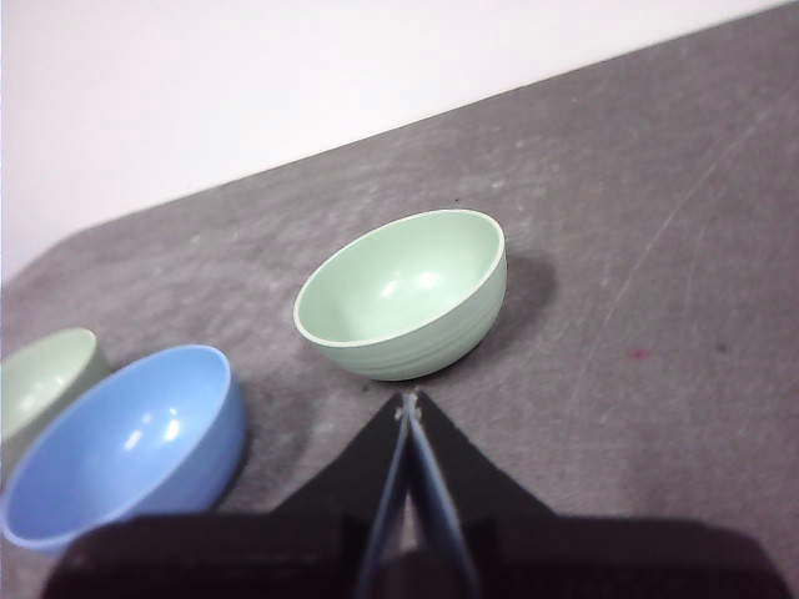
1. The blue bowl at (129,442) is on the left or the right of the end effector?
a) right
b) left
b
2. Given the gripper's current pointing direction, how far ahead of the fingertips is the green bowl at (407,292)?
a) 119 millimetres
b) 562 millimetres
c) 259 millimetres
c
3. Looking through the gripper camera, what's the vertical distance between the gripper's aim line and the blue bowl at (129,442)?
a) down 147 millimetres
b) up 147 millimetres
a
4. how far do I still have to push forward to be even with the blue bowl at (129,442)
a) 353 millimetres
b) 105 millimetres
c) 57 millimetres
d) 192 millimetres
d
